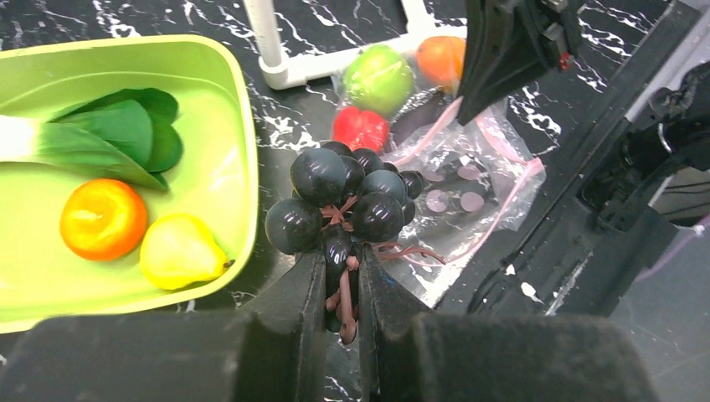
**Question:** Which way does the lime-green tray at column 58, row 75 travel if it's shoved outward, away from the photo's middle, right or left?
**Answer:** left

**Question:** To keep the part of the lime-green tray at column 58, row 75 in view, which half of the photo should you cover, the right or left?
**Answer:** right

